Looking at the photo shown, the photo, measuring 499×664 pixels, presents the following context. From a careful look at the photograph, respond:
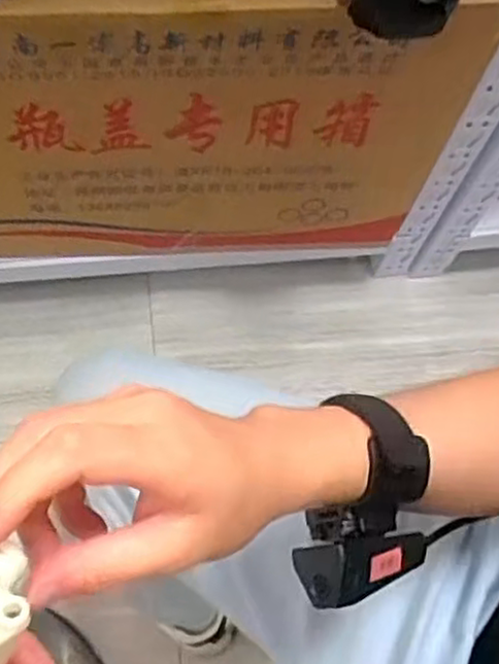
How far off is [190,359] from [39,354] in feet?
0.779

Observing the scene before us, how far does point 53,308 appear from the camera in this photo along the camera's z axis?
3.759ft

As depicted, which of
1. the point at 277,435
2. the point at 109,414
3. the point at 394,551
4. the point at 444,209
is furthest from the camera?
the point at 444,209

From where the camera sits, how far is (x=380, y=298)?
3.896 feet

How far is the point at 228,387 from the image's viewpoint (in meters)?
1.103

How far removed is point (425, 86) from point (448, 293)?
509mm

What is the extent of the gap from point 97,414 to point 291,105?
22.04 inches

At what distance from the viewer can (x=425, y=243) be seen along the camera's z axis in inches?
42.47

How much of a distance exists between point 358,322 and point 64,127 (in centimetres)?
59.1

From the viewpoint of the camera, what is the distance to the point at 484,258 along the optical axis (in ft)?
3.830

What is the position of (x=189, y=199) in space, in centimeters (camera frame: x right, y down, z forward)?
(-7.7, -16.8, 90.6)

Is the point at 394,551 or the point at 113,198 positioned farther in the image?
the point at 113,198

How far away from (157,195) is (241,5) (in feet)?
1.066

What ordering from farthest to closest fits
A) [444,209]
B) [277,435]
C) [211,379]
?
1. [211,379]
2. [444,209]
3. [277,435]

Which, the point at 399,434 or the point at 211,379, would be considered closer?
the point at 399,434

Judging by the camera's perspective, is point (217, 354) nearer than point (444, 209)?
No

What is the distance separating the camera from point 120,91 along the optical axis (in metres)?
0.705

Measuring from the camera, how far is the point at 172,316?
3.788 ft

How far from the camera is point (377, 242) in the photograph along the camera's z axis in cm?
105.4

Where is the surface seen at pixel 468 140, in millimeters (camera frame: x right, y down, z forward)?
(247, -218, 839)

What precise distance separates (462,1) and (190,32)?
0.755 ft

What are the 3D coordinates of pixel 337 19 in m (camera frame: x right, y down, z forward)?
(0.075, -0.268, 0.621)

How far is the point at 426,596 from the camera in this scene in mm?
490
